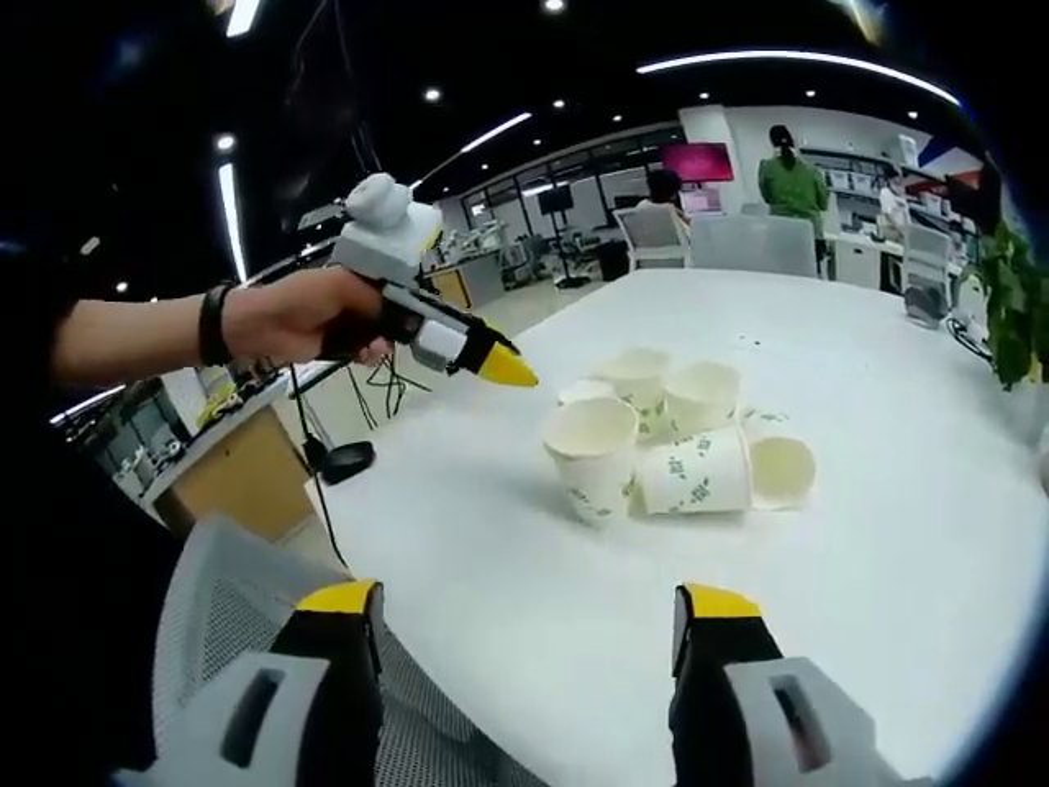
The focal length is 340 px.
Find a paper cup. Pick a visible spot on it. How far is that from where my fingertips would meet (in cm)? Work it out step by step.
Where the fingertips would meet: pixel (555, 562), depth ≈ 12.8 cm
Paper cup: pixel (587, 438), depth ≈ 25.7 cm
Ahead = object depth − fingertip depth = 25.7 − 12.8 = 12.9 cm
Right of the fingertips ≈ 3.5 cm
Down from the fingertips ≈ -4.3 cm
Distance = √(ahead² + right² + down²) = √(12.9² + 3.5² + (-4.3)²) = 14.0 cm
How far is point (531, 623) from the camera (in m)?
0.219
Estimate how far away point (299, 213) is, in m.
3.477
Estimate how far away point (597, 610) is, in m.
0.215
